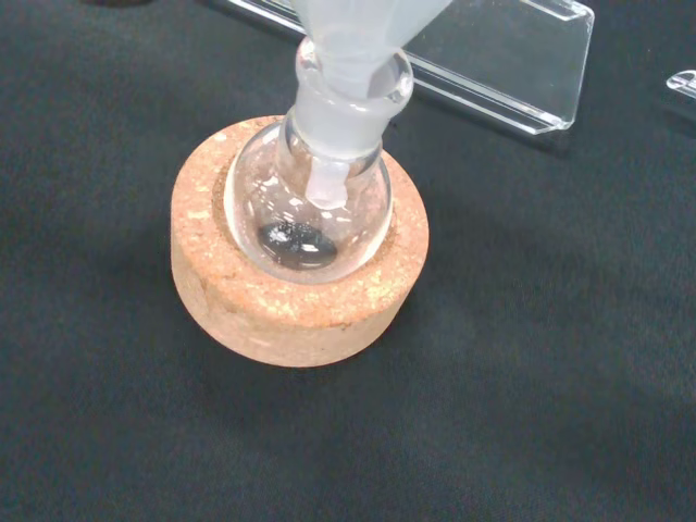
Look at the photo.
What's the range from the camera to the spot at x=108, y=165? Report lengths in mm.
224 millimeters
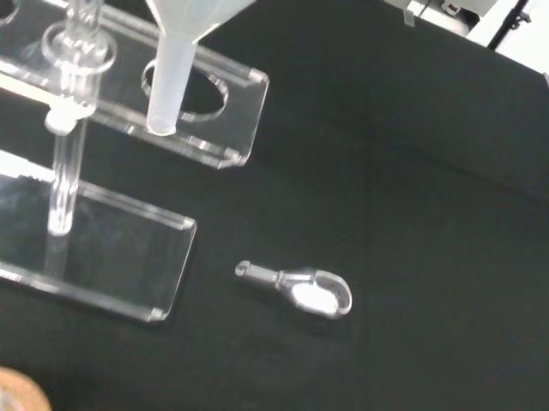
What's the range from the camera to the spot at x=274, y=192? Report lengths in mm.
515 millimeters
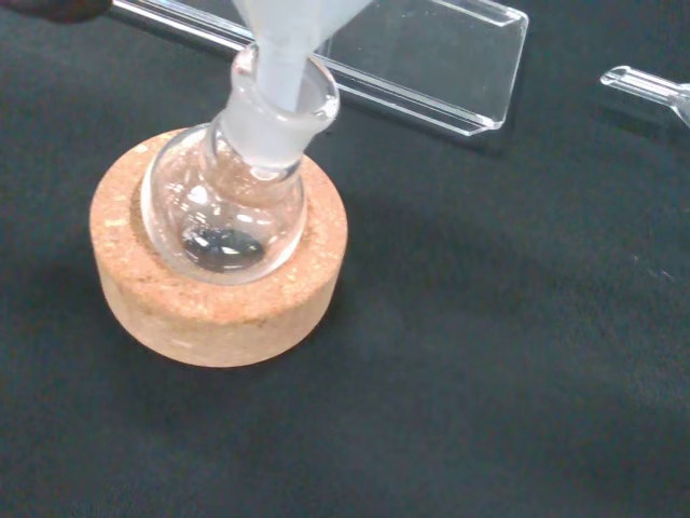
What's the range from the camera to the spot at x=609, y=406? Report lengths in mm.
226 millimeters
